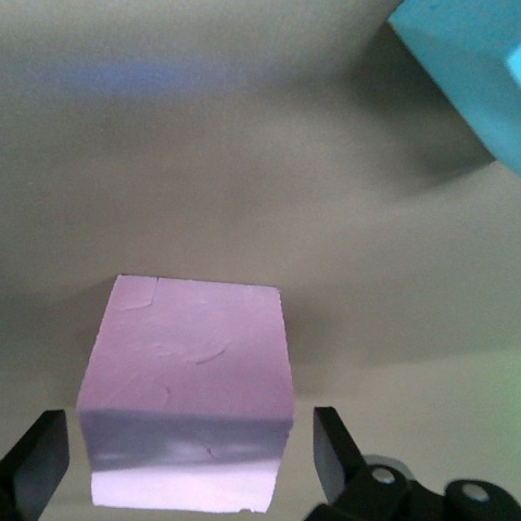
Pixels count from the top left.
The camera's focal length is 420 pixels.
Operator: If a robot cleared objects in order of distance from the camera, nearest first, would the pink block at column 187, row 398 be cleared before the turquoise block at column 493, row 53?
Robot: no
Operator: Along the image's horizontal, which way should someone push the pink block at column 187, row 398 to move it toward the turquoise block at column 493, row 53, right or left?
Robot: right
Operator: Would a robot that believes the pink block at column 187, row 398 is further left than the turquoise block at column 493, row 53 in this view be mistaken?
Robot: no
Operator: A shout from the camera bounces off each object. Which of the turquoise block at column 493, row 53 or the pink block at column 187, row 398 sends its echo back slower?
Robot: the pink block
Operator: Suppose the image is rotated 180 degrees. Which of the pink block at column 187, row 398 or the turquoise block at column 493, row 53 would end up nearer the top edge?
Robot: the pink block
